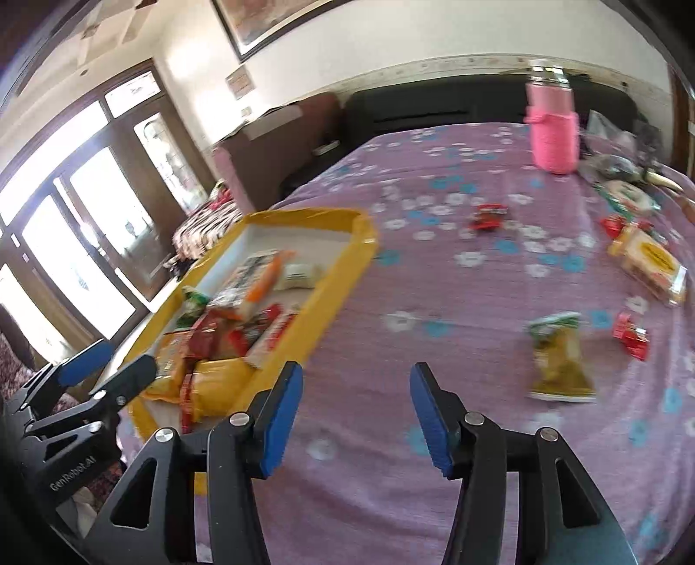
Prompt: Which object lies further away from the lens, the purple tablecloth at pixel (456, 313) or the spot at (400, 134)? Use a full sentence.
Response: Depth comparison of the purple tablecloth at pixel (456, 313) and the spot at (400, 134): the farther is the spot at (400, 134).

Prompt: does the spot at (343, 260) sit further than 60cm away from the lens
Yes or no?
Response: No.

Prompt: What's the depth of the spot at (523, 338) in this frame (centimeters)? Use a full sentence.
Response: The distance between the lens and the spot at (523, 338) is 17.3cm.

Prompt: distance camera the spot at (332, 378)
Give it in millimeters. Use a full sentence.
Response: From the lens, the spot at (332, 378) is about 206mm away.

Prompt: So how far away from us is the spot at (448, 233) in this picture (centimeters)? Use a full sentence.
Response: The distance from the camera to the spot at (448, 233) is 27.9cm.

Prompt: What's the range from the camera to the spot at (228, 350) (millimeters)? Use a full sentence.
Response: From the lens, the spot at (228, 350) is about 246mm away.

